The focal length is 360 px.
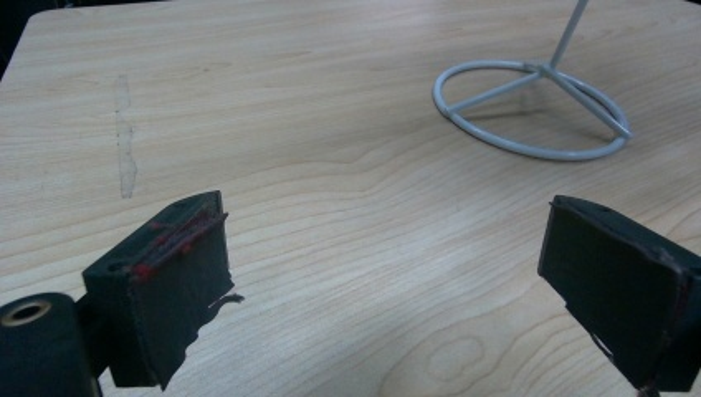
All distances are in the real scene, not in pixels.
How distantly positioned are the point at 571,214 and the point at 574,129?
0.675 feet

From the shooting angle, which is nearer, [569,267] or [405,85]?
[569,267]

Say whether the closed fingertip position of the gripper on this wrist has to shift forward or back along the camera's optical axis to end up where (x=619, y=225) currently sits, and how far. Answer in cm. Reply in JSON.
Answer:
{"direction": "back", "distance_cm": 4.0}

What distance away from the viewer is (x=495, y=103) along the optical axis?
272 mm

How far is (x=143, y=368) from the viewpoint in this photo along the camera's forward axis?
0.204ft

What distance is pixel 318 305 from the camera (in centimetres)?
14.7

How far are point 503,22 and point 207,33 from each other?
1.064ft

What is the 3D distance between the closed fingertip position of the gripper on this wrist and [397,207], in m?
0.077

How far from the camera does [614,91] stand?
296 mm

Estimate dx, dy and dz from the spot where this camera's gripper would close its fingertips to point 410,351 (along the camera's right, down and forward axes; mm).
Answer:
(13, 50, 21)

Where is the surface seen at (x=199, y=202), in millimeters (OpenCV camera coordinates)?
(-36, 1, 86)

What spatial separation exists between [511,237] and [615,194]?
0.258 ft

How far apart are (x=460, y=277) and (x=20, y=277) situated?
0.620 ft

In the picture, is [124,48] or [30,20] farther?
[30,20]

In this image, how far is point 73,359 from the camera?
49 mm

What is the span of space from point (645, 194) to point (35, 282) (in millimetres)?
308

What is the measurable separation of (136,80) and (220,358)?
244mm

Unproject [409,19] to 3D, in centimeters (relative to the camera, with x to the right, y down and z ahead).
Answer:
(6.6, -20.4, 40.4)

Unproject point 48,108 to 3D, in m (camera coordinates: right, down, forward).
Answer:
(-0.208, -0.063, 0.245)

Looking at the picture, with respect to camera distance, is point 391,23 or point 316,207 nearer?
point 316,207

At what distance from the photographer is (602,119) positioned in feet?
0.786

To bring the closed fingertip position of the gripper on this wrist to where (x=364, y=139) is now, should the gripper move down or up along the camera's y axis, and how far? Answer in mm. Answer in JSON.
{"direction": "up", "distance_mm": 46}

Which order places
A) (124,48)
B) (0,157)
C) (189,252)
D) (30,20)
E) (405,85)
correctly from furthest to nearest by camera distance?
(30,20), (124,48), (405,85), (0,157), (189,252)

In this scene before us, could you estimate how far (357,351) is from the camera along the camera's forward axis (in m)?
0.134

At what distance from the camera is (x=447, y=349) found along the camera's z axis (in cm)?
13.5

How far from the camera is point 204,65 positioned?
0.984 ft

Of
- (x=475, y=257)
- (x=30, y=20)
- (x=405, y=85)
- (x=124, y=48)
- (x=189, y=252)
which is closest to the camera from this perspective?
(x=189, y=252)
